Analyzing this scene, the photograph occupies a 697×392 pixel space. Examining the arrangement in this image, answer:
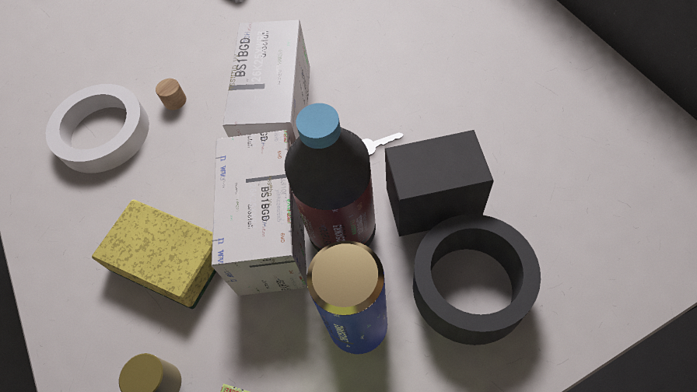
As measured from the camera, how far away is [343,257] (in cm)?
35.3

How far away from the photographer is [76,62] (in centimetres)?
65.3

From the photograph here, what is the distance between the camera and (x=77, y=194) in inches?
21.95

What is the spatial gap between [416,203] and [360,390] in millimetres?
166

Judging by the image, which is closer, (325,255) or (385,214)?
(325,255)

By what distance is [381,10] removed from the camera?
652 mm

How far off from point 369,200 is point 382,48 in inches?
10.25

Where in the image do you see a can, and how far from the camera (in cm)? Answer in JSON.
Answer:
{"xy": [350, 295], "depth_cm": 34.0}

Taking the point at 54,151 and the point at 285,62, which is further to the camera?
the point at 54,151

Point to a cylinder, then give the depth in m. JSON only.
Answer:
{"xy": [170, 94], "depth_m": 0.581}

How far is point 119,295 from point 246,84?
0.240 m

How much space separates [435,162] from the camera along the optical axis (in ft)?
1.478

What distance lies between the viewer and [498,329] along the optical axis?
0.406 m

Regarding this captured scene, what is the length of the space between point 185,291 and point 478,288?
0.264 m

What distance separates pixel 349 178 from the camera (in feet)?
1.263

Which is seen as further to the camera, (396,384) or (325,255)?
(396,384)

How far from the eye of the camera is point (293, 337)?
464 mm

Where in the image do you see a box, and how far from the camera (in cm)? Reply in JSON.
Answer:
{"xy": [436, 180], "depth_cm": 44.2}

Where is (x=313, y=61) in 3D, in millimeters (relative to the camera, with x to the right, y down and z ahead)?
(-43, -161, 620)

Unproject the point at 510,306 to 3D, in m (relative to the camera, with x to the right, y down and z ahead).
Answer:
(0.130, 0.089, 0.413)
